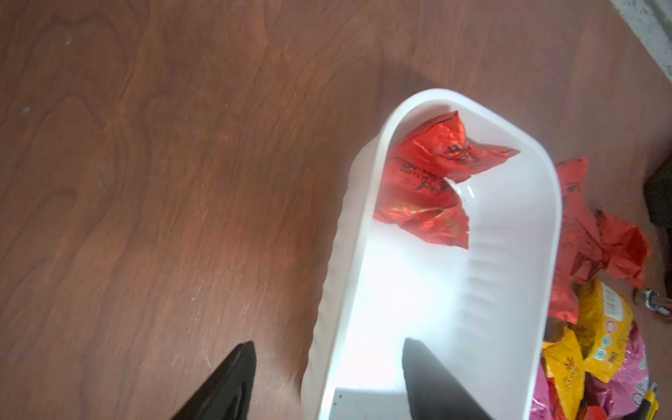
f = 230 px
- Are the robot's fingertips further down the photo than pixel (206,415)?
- no
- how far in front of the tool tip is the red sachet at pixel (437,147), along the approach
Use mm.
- 98 millimetres
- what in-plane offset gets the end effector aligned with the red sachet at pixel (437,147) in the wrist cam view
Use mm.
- right: 71 millimetres; up: 53 millimetres
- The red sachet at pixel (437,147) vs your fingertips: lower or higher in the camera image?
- higher
